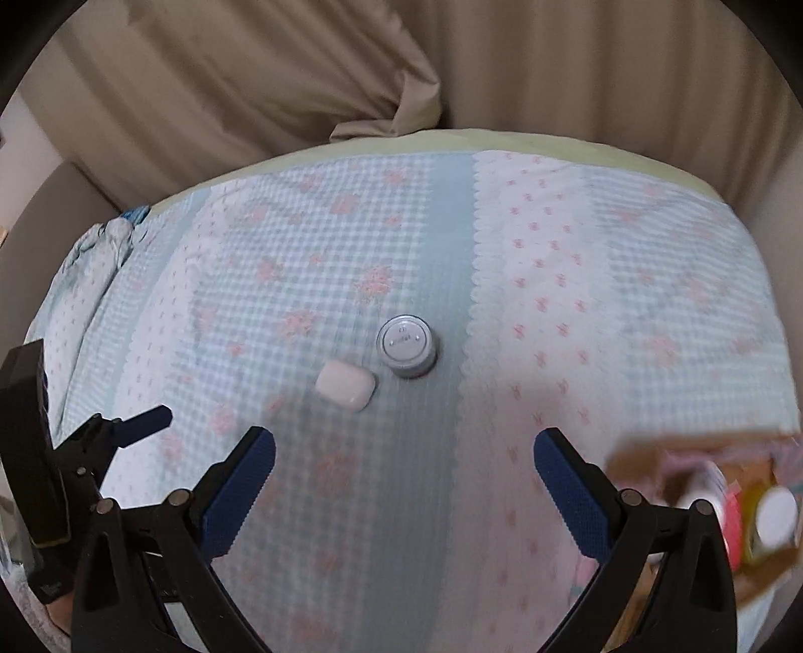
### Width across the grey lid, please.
About 5.2cm.

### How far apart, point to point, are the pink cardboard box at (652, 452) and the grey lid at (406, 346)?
About 26.5cm.

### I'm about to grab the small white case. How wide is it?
About 4.3cm.

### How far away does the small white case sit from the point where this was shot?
About 29.9cm.

